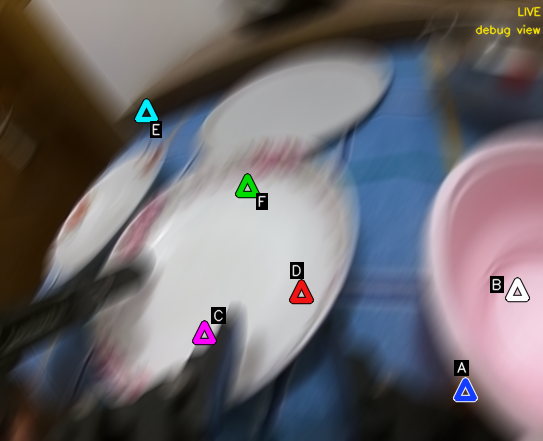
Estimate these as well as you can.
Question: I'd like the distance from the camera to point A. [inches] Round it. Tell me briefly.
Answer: 3 inches from the camera.

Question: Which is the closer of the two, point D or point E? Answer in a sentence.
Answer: That's point D.

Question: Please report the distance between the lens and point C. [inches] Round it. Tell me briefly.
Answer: Around 6 inches.

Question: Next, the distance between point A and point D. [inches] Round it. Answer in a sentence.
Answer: I'd say 3 inches.

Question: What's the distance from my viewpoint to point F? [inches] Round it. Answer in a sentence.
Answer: The depth is 8 inches.

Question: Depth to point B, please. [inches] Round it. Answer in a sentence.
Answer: I'd say 4 inches.

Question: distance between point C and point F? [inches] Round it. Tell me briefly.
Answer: roughly 4 inches

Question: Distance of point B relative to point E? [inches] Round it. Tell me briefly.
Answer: ~23 inches

